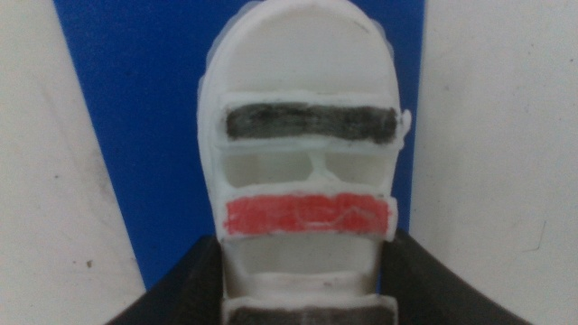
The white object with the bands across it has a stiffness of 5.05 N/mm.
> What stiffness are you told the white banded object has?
5.05 N/mm
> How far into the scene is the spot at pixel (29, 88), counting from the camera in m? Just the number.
0.119
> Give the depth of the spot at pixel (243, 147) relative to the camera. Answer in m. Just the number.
0.094
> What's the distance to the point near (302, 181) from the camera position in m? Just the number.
0.096
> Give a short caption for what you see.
A white, round-ended object with coloured bands across it, seen from close up.
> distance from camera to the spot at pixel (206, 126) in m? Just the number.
0.112
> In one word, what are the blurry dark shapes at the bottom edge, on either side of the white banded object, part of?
Gripper
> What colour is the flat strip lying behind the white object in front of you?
The strip is blue.
